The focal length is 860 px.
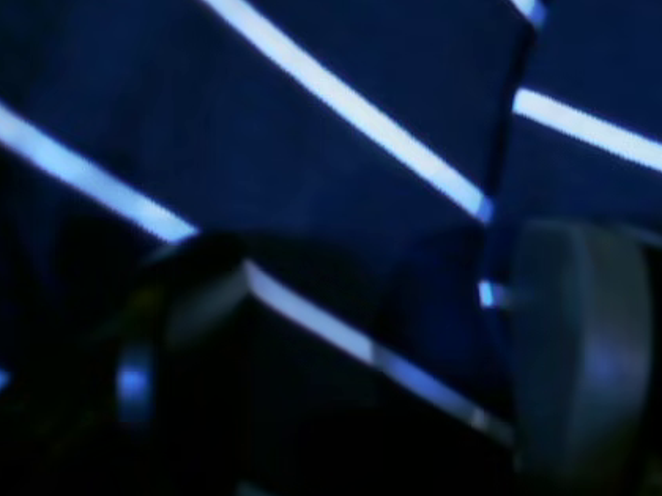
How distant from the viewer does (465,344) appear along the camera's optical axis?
13.2cm

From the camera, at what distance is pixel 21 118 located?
11.1 centimetres

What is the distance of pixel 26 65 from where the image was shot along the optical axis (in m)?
0.110

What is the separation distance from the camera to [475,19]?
0.419ft

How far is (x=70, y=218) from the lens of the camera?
0.116 metres

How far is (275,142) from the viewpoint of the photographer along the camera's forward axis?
12.2 cm

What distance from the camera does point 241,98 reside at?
0.394ft

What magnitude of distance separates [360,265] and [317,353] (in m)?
0.015

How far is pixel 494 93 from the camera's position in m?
0.130

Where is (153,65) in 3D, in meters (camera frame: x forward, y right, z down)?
(0.115, -0.022, -0.023)

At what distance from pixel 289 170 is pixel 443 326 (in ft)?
0.110

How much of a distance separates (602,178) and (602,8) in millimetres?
25

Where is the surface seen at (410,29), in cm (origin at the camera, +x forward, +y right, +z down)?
(12.5, 1.2, -3.1)

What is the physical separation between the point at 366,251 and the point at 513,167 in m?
0.026

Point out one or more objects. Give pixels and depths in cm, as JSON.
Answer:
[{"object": "T-shirt", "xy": [164, 5], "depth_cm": 11.4}]
